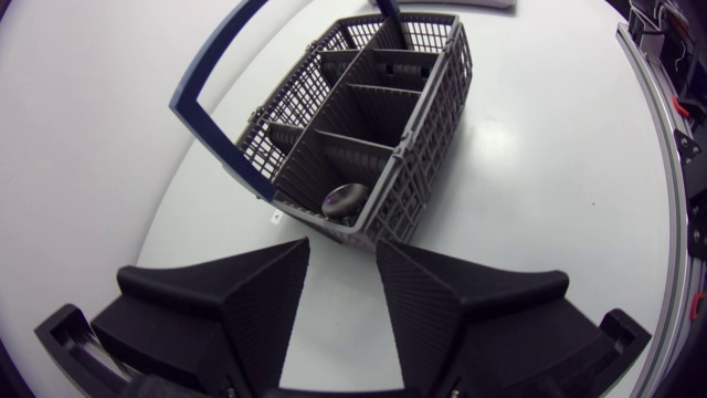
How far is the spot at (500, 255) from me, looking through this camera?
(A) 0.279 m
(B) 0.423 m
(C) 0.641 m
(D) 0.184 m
D
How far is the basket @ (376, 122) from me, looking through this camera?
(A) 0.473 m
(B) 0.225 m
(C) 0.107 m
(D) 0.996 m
B
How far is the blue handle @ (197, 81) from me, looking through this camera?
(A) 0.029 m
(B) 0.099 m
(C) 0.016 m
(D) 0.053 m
B
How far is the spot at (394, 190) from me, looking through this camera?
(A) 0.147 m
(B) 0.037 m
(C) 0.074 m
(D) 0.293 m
A
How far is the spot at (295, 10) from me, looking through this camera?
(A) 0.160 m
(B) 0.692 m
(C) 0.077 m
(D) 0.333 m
B
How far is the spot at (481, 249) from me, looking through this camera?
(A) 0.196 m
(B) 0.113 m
A
